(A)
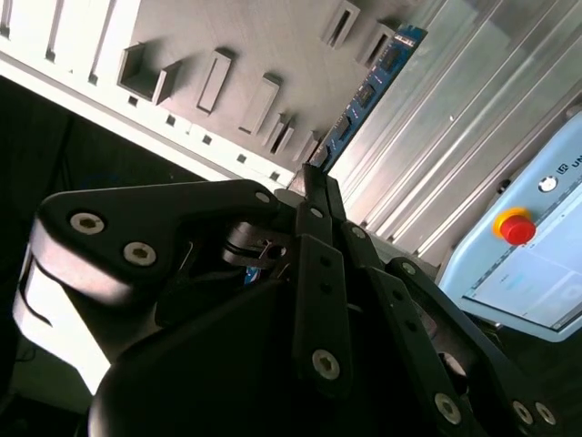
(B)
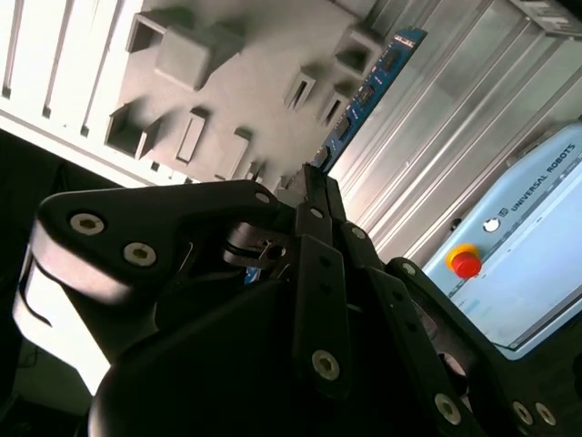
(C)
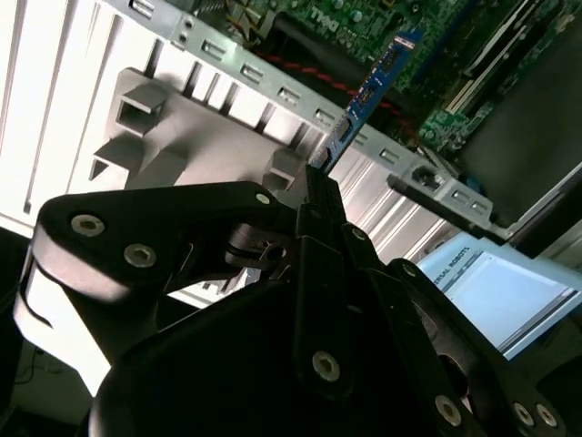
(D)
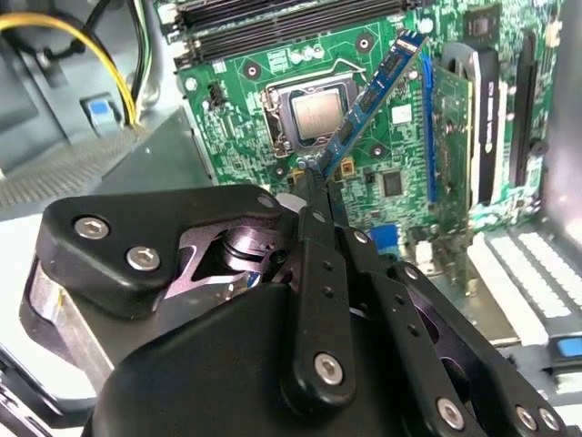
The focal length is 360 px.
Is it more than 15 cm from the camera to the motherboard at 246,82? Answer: yep
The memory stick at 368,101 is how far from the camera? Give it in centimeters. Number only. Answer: 17.5
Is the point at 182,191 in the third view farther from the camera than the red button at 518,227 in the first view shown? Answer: nope
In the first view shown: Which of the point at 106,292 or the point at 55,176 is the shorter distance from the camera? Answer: point at 106,292
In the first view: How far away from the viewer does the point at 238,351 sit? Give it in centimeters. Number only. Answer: 6.8
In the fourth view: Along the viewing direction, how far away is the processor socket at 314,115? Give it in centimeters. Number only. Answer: 25.0
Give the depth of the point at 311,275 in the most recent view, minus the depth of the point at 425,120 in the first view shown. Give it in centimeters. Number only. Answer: -26.4
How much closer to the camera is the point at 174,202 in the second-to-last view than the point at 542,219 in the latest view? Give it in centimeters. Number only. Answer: 19.3
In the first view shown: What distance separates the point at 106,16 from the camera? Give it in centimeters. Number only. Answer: 31.2
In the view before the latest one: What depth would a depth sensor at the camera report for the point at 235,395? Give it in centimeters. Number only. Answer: 6.1
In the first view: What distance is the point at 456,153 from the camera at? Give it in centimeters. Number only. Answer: 36.8
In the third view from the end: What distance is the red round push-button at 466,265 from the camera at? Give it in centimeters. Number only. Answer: 38.5
